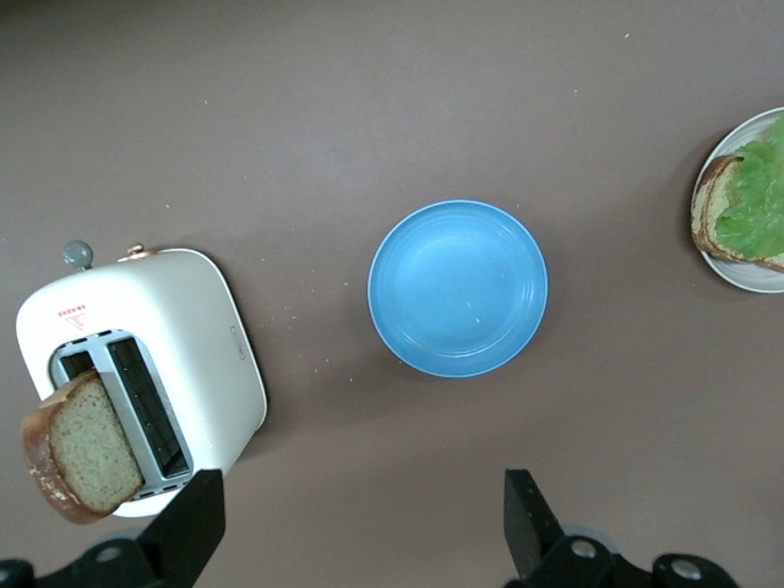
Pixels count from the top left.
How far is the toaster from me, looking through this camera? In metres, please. 0.387 m from the camera.
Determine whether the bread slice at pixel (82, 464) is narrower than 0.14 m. yes
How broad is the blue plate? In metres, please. Best guess: 0.199 m.
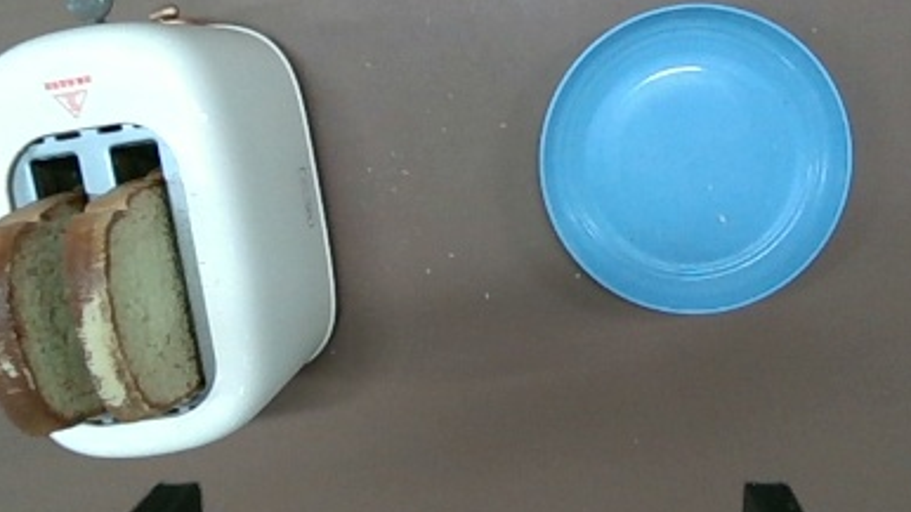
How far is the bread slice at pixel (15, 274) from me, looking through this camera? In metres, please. 0.399 m from the camera.
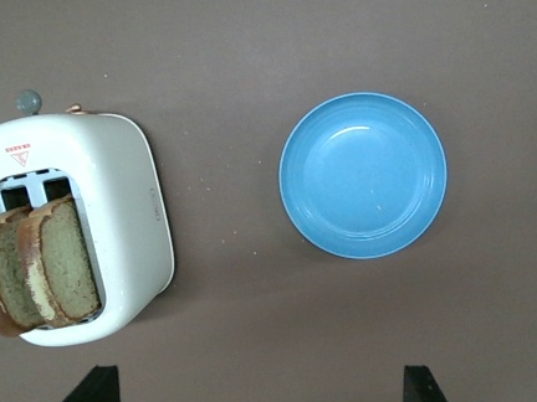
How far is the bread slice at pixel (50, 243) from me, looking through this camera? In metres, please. 0.401 m from the camera.
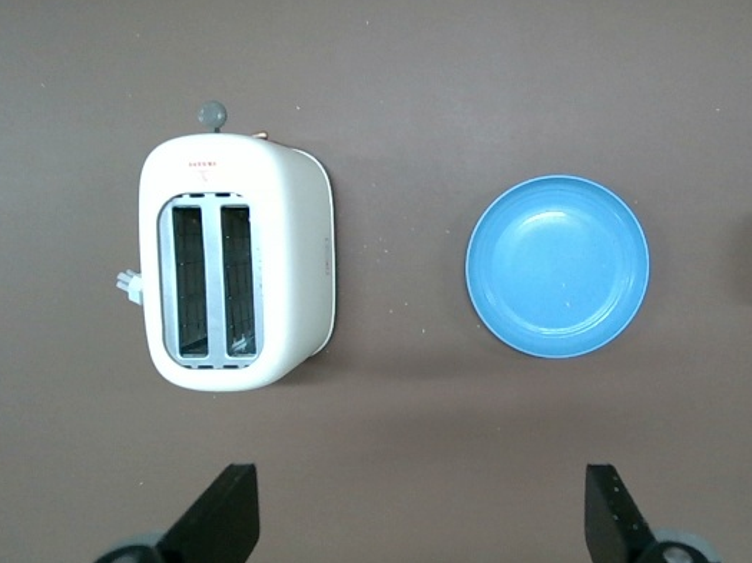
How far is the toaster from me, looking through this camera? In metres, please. 0.491 m from the camera.
